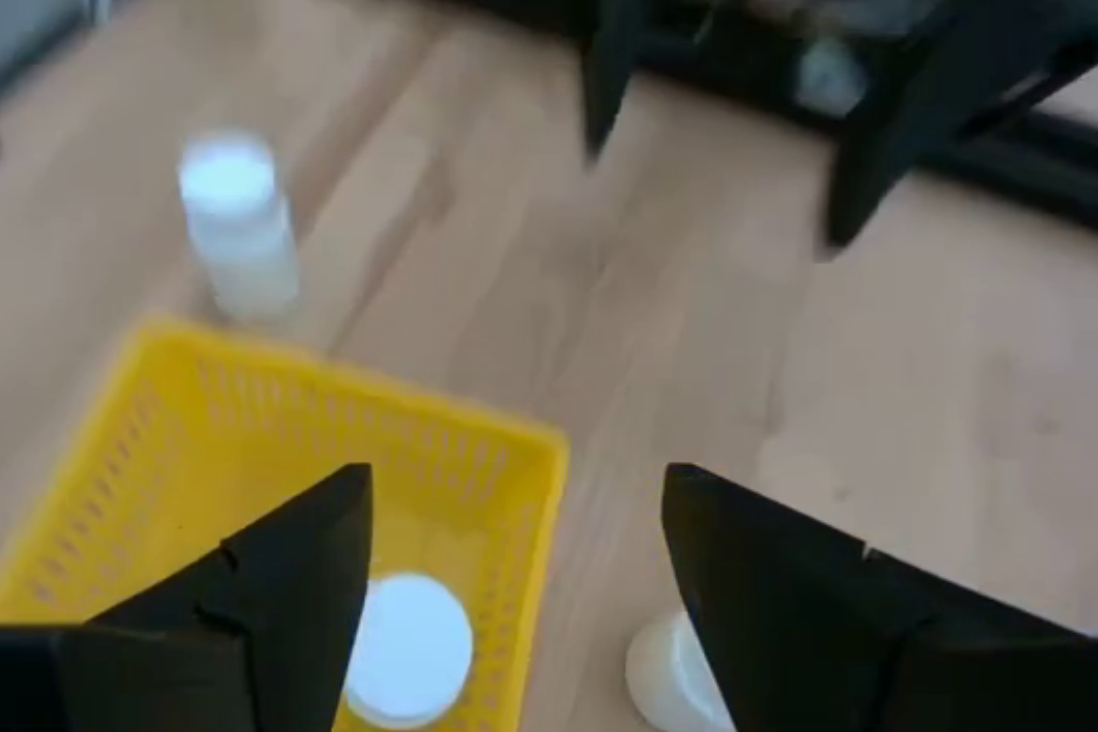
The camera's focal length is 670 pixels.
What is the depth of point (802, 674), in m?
0.07
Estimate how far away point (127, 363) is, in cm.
22.7
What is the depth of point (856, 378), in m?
0.32
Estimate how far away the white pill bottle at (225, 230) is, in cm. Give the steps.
Physical span ≈ 3.9 cm
Edge pixels: (189, 238), (288, 218)
Apparent span = √((288 − 189)² + (238 − 218)²) = 101 px
Distance = focal length × physical span / apparent span = 670 × 3.9 / 101 = 25.9 cm
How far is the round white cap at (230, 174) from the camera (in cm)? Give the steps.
Physical span ≈ 3.5 cm
Edge pixels: (179, 174), (274, 174)
Apparent span = 274 − 179 = 95 px
Distance = focal length × physical span / apparent span = 670 × 3.5 / 95 = 24.7 cm
